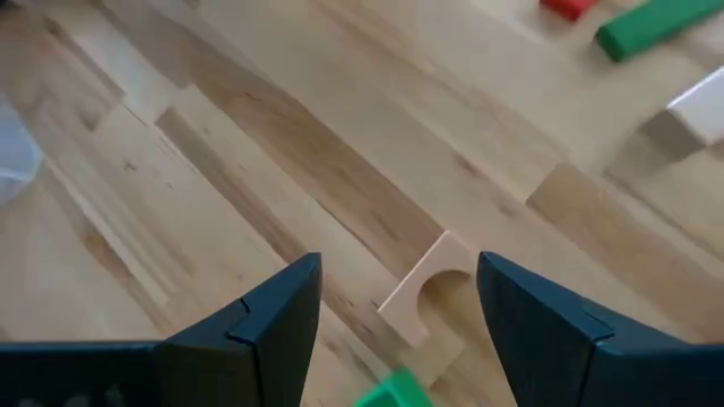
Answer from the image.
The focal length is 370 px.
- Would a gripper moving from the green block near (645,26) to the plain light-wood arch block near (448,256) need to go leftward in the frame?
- yes
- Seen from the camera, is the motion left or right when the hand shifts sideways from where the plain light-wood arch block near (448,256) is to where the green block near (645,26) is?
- right
